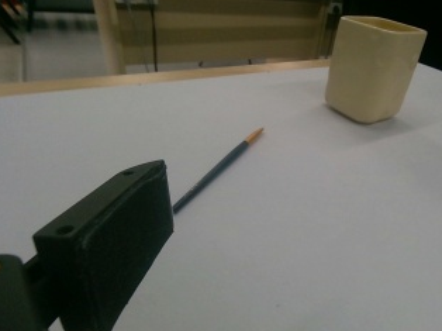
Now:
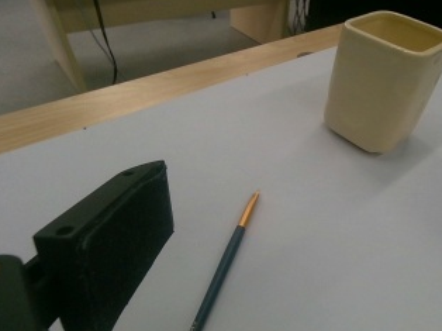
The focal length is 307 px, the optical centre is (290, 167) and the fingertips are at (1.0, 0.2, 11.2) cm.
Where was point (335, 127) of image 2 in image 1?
[332, 103]
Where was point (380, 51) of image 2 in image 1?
[365, 32]
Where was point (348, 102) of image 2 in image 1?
[342, 78]
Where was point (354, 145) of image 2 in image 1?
[347, 118]
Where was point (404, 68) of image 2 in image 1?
[382, 43]
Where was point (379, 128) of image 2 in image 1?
[365, 99]
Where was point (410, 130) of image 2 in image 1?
[394, 110]
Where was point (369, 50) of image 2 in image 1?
[358, 32]
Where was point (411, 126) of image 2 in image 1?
[394, 104]
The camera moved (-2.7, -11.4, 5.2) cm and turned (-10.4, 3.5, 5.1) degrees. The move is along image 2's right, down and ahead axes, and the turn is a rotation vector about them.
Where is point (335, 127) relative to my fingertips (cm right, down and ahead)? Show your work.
Same point in image 1: (332, 103)
Lens distortion: small
Without the rotation = (332, 103) rotated by (10.4, -3.5, -5.1) degrees = (306, 40)
Parallax in y = 40 - 127 = -87 px
Pixels from centre = 40 - 167 = -127 px
Depth = (focal length * move down - pixels from centre * move ahead) / parallax = (307 * (-11.4) - (-127) * 5.2) / (-87) = (-3499.8 - (-660.4)) / (-87) = -2839.4 / (-87) = 32.6 cm
Right of the camera = (x - centre x) * depth / focal length = (335 - 290) * 32.6 / 307 = 4.8 cm
Down from the camera = (y - centre y) * depth / focal length = (127 - 167) * 32.6 / 307 = -4.2 cm
From the fingertips = (right, down, depth) - fingertips = (4.8, -4.2, 32.6) - (1.0, 0.2, 11.2) = (3.8, -4.4, 21.4) cm
Between the fingers? no
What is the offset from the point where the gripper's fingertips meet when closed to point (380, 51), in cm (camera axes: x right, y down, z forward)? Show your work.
Same point in image 1: (365, 32)
Lens distortion: small
Without the rotation = (365, 32) rotated by (10.4, -3.5, -5.1) degrees = (336, -45)
Parallax in y = -45 - 51 = -96 px
Pixels from centre = -45 - 167 = -212 px
Depth = (focal length * move down - pixels from centre * move ahead) / parallax = (307 * (-11.4) - (-212) * 5.2) / (-96) = (-3499.8 - (-1102.4)) / (-96) = -2397.4 / (-96) = 25.0 cm
Right of the camera ~ 7.4 cm
Down from the camera ~ -9.6 cm
From the fingertips = (right, down, depth) - fingertips = (7.4, -9.6, 25.0) - (1.0, 0.2, 11.2) = (6.4, -9.8, 13.8) cm
Between the fingers? no
